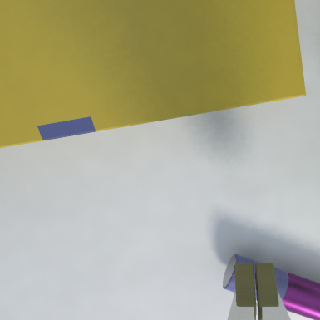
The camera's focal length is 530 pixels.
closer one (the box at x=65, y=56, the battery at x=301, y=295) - The box
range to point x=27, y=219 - 212 millimetres
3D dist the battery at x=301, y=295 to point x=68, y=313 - 100 millimetres
